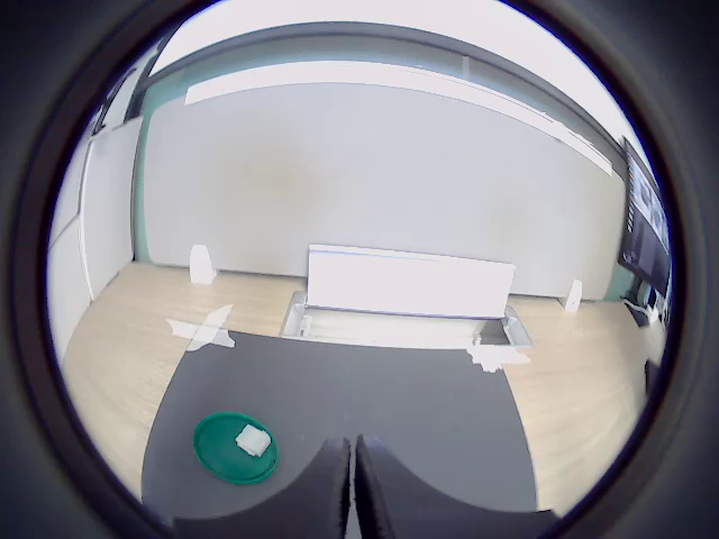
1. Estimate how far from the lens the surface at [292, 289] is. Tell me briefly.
I'd estimate 478 millimeters.
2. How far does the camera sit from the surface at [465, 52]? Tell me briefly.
288 millimeters or so.
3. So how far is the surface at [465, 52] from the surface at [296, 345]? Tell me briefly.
Around 470 millimeters.
